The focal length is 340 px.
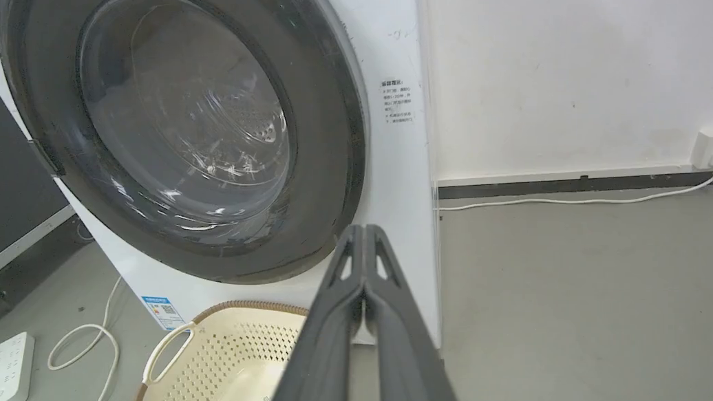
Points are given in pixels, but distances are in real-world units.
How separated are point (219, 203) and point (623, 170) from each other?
38.76 inches

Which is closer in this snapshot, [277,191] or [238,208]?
[277,191]

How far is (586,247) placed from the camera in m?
0.77

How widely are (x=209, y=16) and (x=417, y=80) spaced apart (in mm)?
231

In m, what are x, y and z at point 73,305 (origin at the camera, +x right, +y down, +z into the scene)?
(-0.828, 0.305, 0.940)

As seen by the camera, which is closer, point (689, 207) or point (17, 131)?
point (689, 207)

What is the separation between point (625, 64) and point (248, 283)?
931 mm

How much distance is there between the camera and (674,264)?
0.68 meters

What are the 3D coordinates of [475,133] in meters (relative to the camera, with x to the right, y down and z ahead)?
(0.319, -0.181, 0.913)

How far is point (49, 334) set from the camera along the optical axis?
850mm

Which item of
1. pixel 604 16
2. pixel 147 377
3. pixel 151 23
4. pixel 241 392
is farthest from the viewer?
pixel 604 16

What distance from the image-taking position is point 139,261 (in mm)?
618

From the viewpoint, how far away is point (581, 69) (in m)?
0.79

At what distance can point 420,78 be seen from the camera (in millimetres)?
353

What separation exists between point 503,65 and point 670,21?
346 millimetres

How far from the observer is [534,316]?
0.65 m

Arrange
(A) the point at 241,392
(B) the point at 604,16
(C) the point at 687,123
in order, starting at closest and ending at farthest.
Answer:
1. (A) the point at 241,392
2. (B) the point at 604,16
3. (C) the point at 687,123

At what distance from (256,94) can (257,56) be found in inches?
3.48

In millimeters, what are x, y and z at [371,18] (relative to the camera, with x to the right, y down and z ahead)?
(15, -176, 333)

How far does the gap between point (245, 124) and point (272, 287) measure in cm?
28.0

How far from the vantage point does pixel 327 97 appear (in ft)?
1.10

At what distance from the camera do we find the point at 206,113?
468mm

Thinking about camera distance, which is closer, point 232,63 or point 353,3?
point 353,3
